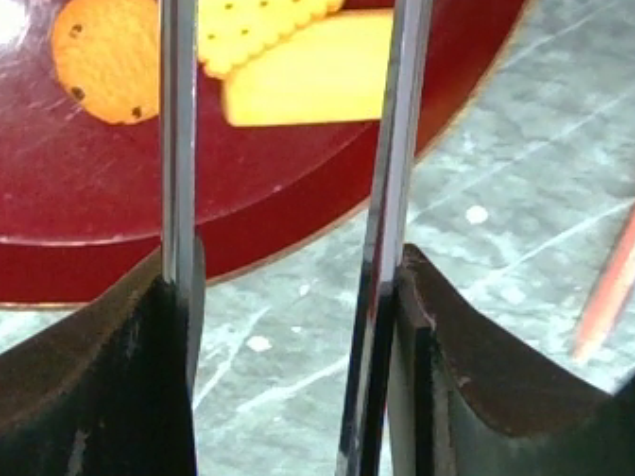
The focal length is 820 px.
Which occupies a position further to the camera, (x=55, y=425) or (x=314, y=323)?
(x=314, y=323)

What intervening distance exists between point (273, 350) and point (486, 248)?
90 mm

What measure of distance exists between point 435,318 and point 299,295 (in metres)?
0.209

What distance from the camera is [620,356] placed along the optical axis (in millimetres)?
340

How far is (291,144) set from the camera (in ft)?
0.895

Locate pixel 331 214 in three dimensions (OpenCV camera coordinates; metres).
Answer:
(0.004, -0.008, 0.264)

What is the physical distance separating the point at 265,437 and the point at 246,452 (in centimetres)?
1.1

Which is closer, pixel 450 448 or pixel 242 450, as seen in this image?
pixel 450 448

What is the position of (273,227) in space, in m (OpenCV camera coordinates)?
(-0.015, -0.004, 0.272)

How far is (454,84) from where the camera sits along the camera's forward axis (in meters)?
0.249

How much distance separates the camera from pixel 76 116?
26.0 centimetres

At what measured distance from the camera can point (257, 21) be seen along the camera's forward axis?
0.760 ft

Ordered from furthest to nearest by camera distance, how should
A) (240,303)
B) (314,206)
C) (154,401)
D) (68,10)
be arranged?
(240,303) → (314,206) → (68,10) → (154,401)

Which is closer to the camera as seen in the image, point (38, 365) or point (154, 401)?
point (38, 365)

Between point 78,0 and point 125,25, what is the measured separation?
0.015 metres

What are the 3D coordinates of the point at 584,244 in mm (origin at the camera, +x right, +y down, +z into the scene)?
(101, 2, 310)

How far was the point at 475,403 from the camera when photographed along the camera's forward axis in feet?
0.234

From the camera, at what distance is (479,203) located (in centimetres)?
29.6

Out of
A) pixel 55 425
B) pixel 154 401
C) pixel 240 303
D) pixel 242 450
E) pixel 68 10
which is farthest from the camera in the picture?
pixel 242 450

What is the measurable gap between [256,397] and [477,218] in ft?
0.368

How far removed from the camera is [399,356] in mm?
116

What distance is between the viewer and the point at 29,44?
0.808ft

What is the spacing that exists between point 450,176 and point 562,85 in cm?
4.9
